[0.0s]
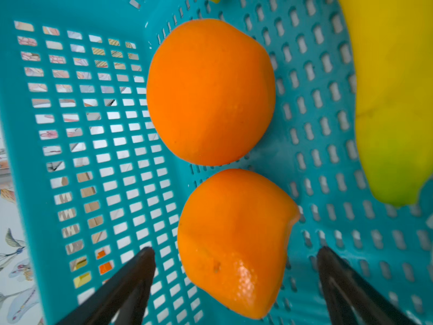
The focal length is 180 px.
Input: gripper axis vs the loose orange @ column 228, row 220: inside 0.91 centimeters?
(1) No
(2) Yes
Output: 1
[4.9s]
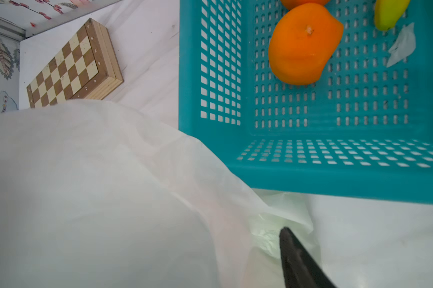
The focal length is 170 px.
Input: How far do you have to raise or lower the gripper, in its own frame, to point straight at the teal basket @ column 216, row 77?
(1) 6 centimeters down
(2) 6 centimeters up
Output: 2
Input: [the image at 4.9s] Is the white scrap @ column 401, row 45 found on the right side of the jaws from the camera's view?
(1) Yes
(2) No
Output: 1
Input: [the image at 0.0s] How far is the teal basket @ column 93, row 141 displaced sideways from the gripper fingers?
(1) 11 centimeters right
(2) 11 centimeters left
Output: 2
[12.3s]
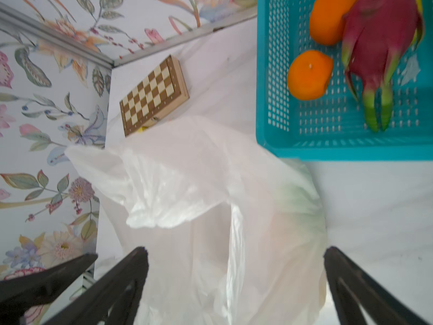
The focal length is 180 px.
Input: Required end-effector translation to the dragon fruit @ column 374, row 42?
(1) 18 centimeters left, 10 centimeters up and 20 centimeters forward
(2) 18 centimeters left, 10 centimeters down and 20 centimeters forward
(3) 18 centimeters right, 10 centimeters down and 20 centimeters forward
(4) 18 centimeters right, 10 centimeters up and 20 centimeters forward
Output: 4
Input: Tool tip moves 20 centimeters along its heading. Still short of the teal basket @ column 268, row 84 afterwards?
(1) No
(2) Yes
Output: 2
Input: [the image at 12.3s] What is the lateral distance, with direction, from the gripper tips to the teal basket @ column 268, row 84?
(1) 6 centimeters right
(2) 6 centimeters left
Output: 1
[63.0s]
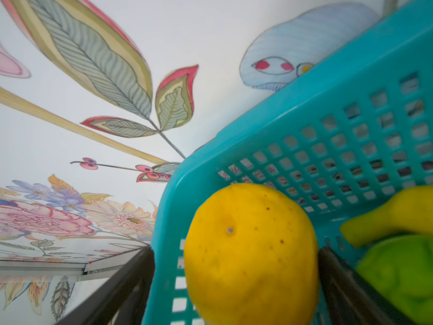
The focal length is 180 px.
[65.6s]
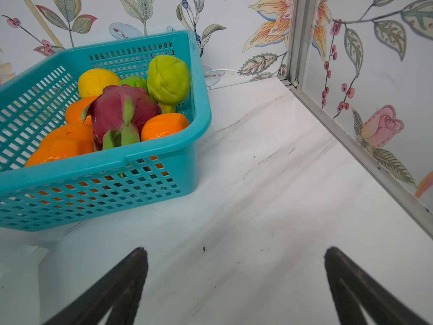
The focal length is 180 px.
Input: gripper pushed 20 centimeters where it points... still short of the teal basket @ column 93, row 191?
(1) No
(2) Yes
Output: 1
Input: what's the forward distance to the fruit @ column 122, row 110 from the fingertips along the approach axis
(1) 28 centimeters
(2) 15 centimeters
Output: 2
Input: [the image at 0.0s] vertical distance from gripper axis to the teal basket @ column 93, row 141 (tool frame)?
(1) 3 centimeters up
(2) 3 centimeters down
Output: 1
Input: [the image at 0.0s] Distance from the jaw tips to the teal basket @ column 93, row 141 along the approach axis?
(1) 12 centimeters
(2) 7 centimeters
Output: 2
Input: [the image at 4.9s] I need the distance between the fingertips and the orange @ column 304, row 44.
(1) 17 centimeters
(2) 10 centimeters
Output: 1
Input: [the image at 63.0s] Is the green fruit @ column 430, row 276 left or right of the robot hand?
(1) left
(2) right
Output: 2
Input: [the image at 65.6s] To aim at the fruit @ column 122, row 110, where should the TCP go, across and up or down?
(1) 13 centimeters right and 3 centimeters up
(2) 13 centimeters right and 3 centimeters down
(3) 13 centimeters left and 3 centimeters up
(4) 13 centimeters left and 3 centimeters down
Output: 3
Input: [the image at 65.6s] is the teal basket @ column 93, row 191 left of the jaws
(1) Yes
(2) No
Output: 1
